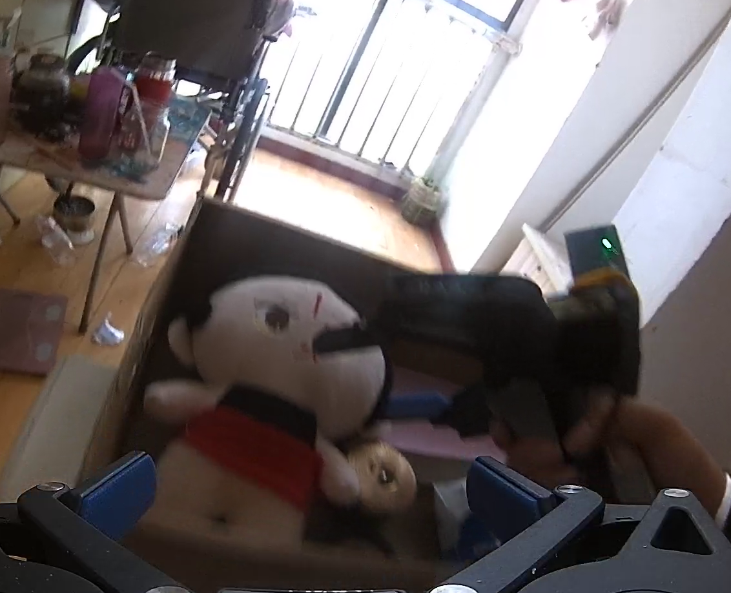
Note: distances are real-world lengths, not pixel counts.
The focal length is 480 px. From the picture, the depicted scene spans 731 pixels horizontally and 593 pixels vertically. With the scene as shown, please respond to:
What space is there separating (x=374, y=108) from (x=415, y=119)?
0.20 m

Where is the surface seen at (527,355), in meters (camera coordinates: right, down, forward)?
(0.080, 0.027, 0.231)

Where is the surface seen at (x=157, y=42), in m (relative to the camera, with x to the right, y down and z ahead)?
(-0.548, -0.727, 1.137)

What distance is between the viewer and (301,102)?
208.2 cm

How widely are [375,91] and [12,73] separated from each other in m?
1.66

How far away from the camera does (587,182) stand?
1.52 metres

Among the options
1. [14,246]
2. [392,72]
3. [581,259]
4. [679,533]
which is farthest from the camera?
[392,72]

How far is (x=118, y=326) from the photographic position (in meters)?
1.04

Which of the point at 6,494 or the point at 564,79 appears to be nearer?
the point at 6,494

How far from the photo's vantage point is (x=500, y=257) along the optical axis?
69.39 inches

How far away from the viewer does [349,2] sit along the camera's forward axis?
180.9 cm

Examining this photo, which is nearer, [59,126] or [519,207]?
[59,126]

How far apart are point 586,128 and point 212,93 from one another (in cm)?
116.8

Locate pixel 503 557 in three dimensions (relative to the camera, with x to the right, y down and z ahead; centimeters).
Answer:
(2.4, 4.2, 7.0)

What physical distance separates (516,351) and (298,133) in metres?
2.12

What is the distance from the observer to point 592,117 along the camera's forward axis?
140.5cm

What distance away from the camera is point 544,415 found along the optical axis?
0.23m

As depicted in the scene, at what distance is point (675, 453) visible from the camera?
183mm

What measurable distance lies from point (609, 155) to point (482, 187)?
1.806 ft

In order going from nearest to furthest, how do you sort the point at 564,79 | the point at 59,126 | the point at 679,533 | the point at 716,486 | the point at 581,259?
1. the point at 679,533
2. the point at 716,486
3. the point at 581,259
4. the point at 59,126
5. the point at 564,79

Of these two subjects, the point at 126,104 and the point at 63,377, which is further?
the point at 126,104

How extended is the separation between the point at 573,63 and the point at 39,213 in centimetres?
175.9

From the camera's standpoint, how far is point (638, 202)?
2.822 feet
